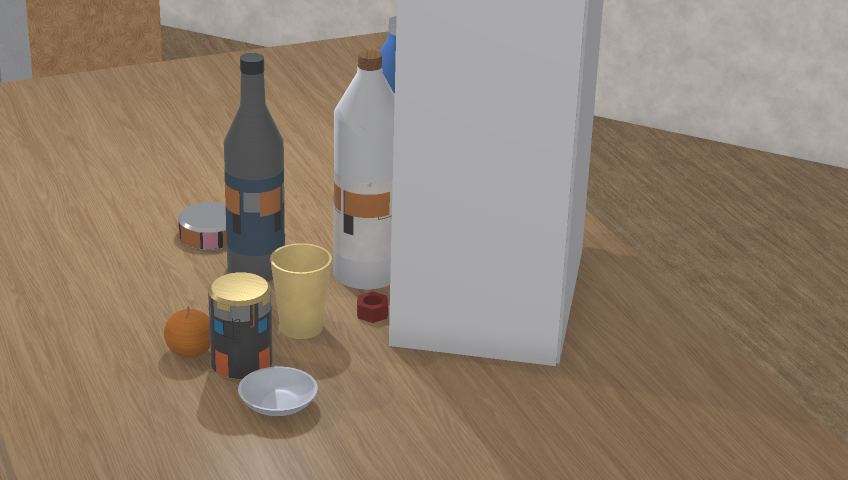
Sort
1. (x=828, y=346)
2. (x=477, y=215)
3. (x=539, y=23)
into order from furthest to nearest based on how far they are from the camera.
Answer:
(x=828, y=346) → (x=477, y=215) → (x=539, y=23)

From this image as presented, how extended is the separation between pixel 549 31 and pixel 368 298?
1.551 ft

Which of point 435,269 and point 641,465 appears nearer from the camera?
point 641,465

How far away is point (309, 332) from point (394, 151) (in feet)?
0.904

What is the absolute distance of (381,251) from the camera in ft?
7.173

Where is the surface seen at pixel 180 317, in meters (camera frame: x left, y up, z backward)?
(0.291, -0.093, -2.030)

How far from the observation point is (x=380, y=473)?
6.101 ft

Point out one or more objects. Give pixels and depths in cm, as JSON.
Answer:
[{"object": "nut", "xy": [372, 307], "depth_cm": 212.9}, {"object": "can", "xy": [240, 324], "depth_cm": 197.0}]

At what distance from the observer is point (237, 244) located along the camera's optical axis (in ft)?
7.197

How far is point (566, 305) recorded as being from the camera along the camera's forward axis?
2.077 meters

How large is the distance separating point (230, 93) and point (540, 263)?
0.911m

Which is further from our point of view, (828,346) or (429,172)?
(828,346)

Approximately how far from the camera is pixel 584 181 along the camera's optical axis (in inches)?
85.54

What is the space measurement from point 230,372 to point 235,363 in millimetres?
15

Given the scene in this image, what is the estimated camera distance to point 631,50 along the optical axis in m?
4.523

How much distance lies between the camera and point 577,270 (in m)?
2.249

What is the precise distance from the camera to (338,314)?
2.151 m

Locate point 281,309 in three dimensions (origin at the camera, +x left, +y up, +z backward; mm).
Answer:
(175, -85, -2084)
